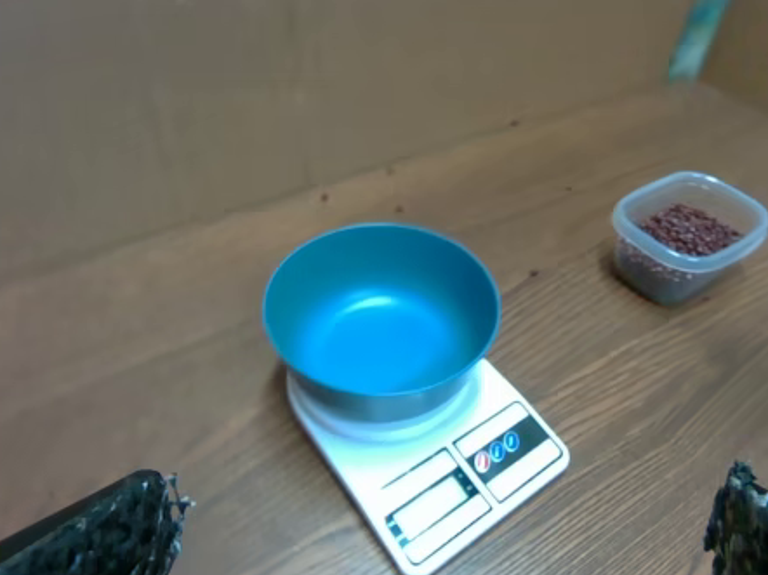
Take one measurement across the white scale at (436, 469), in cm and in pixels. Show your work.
True size ≈ 15.0 cm
Opposite edges: (345, 486), (505, 379)
Size in the image = √((505 - 345)² + (486 - 379)²) = 192 px
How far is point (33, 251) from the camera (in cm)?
52.0
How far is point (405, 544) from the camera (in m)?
0.37
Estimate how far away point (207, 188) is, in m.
0.59
